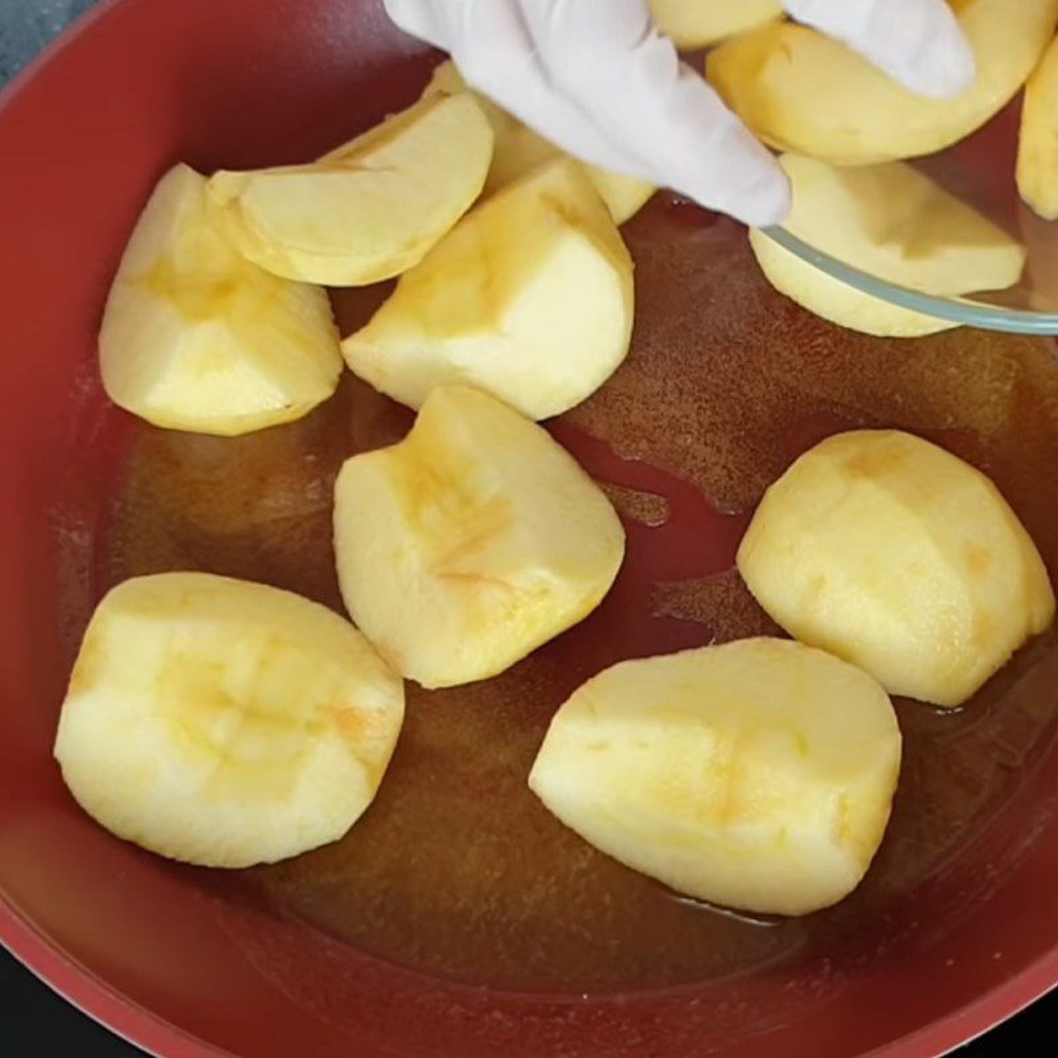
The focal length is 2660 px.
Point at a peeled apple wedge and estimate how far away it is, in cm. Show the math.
Pixel: (730, 771)
Endpoints: (540, 755), (894, 787)
Size in the image = √((894 - 540)² + (787 - 755)²) = 355 px
Real size ≈ 6.7 cm
Depth = focal length · real size / size in the image = 2660 · 6.7 / 355 = 50.2 cm
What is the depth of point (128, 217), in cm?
56.9
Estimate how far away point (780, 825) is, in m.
0.493
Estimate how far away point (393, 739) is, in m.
0.522
